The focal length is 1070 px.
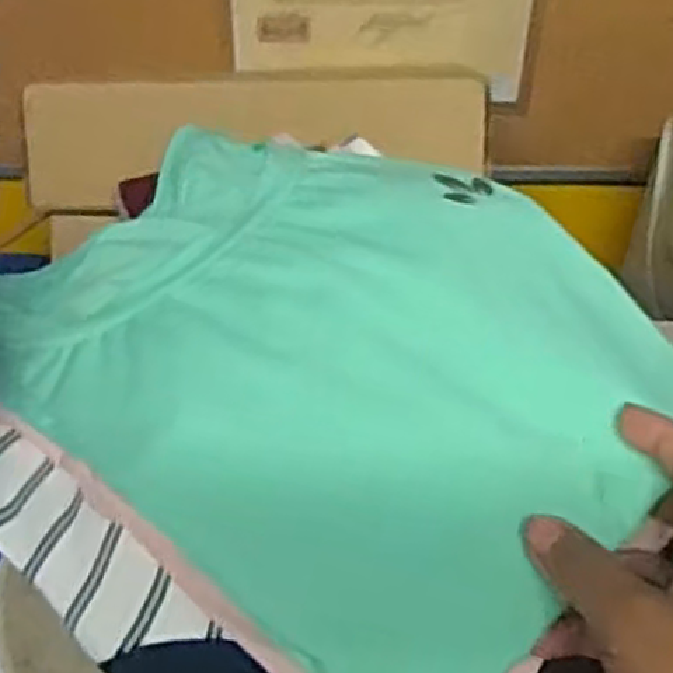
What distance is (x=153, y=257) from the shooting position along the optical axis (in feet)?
1.468

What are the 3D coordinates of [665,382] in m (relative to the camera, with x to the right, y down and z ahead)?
(0.123, 0.017, 0.408)

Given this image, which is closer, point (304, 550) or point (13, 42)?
point (304, 550)

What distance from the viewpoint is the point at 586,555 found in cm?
34.0

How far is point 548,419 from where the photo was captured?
0.385 meters

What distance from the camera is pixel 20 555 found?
0.427 meters

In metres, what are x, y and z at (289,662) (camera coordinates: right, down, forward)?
(-0.016, 0.111, 0.369)

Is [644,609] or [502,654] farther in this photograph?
[502,654]

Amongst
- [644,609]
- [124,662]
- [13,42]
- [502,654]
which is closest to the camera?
[644,609]

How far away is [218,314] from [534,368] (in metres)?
0.121

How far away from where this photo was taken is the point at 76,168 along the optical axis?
60.3 cm

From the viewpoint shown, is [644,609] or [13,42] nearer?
[644,609]

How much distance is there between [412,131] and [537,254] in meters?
0.181

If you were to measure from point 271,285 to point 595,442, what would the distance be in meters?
0.133

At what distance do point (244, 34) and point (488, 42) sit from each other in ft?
0.570

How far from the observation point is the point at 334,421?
1.247ft

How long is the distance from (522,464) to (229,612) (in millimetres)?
114

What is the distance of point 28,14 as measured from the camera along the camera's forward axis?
0.760 m

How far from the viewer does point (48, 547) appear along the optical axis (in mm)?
421

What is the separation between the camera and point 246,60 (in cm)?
76.8

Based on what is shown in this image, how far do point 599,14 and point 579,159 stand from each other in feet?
0.356

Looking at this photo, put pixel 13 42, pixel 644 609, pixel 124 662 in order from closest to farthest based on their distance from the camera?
1. pixel 644 609
2. pixel 124 662
3. pixel 13 42

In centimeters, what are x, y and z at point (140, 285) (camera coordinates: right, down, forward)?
(-8.1, -2.1, 43.8)
